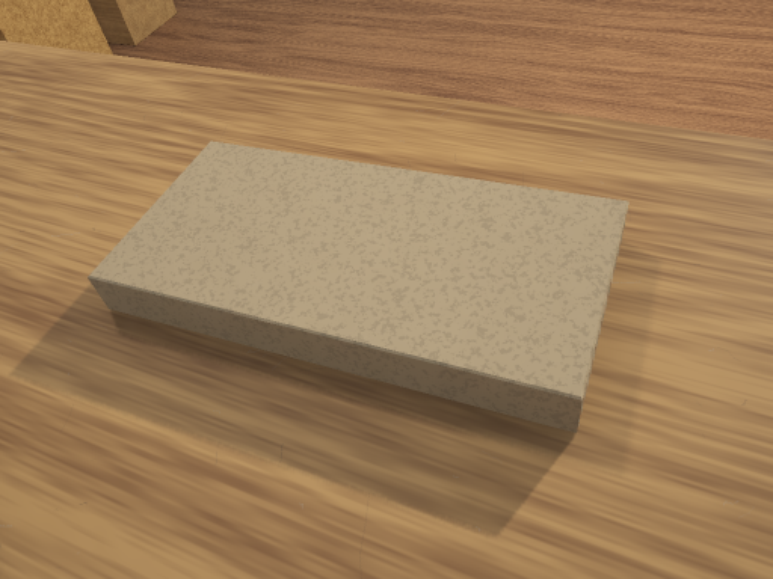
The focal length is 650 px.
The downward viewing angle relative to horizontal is 47 deg.
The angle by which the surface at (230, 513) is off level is 0 deg.
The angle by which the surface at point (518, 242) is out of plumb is 90 deg.
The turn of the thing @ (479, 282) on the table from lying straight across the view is 22 deg.
